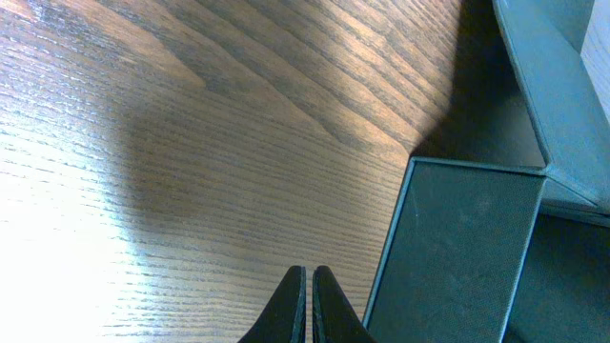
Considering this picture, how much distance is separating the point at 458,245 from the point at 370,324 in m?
0.08

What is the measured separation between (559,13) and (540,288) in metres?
0.26

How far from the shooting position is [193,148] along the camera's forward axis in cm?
14.1

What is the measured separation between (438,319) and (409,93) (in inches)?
5.46

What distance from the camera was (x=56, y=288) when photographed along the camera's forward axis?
12.2 cm

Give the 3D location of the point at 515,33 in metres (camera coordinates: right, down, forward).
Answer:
(0.123, -0.082, 0.181)

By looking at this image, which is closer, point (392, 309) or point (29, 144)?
point (29, 144)

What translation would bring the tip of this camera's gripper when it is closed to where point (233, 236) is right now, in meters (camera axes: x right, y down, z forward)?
(-0.036, -0.001, 0.061)

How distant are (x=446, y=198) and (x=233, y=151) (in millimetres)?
128

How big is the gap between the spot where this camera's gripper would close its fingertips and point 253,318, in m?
0.09

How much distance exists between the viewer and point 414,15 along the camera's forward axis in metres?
0.20

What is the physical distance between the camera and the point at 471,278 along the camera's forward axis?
0.16 meters

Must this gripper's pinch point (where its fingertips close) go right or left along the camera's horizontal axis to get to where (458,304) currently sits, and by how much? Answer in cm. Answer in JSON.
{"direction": "right", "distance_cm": 8.2}

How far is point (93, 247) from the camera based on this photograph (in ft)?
0.41

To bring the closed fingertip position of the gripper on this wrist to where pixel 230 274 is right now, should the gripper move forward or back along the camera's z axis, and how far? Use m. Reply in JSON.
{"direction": "forward", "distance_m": 0.063}

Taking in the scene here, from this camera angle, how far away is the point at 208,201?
0.15 meters

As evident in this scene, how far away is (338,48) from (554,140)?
0.400 ft

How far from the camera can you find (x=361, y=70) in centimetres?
18.2

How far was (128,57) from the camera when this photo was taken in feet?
0.41

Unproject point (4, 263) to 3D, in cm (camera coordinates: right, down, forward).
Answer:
(-11.2, 3.4, 11.3)

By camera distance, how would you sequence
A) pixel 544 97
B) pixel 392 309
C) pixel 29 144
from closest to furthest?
pixel 29 144 < pixel 544 97 < pixel 392 309

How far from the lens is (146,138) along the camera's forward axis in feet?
0.43

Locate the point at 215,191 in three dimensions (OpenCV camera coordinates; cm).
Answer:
(-4.4, 1.0, 14.9)

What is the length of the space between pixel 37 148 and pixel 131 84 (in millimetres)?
41

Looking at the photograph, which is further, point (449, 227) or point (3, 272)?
point (449, 227)

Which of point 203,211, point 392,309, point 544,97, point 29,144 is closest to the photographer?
point 29,144

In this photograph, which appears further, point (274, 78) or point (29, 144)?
point (274, 78)
